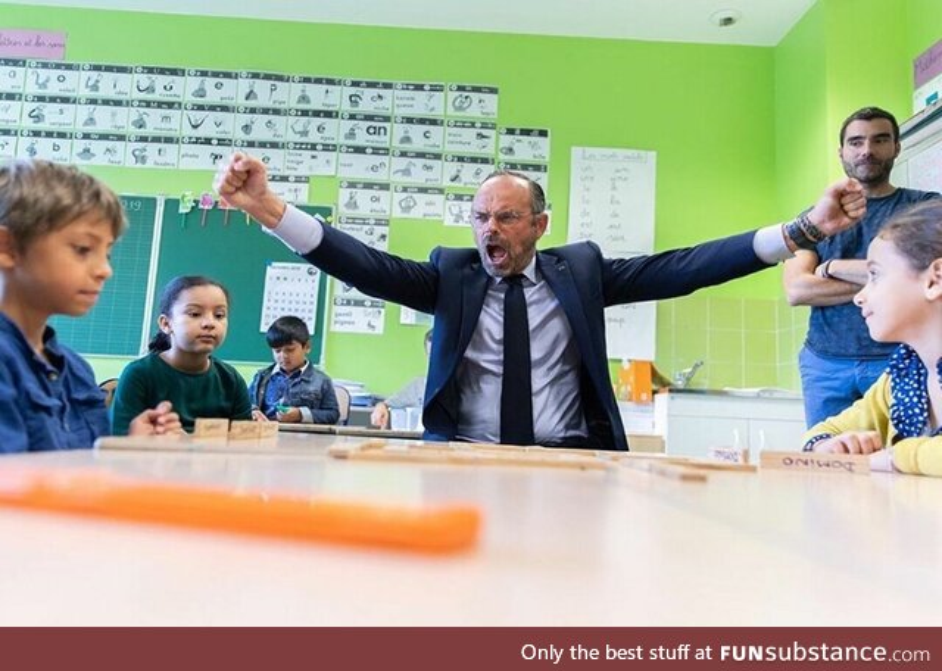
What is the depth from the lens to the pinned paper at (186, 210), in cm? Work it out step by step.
Edge pixels: (188, 191), (185, 228)
Physical size across the line of sight ≈ 19.7 cm
Size in the image = √((188 - 185)² + (228 - 191)²) = 37 px
Focal length ≈ 750 px
Depth = focal length × physical size / size in the image = 750 × 19.7 / 37 = 399.3 cm
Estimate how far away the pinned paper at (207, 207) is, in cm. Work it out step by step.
Edge pixels: (215, 198), (200, 224)
Physical size across the line of sight ≈ 16.1 cm
Size in the image = √((215 - 200)² + (224 - 198)²) = 30 px
Depth = focal length × physical size / size in the image = 750 × 16.1 / 30 = 402.5 cm
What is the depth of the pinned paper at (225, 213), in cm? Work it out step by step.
Edge pixels: (219, 196), (226, 225)
Physical size across the line of sight ≈ 16.3 cm
Size in the image = √((226 - 219)² + (225 - 196)²) = 30 px
Depth = focal length × physical size / size in the image = 750 × 16.3 / 30 = 407.5 cm
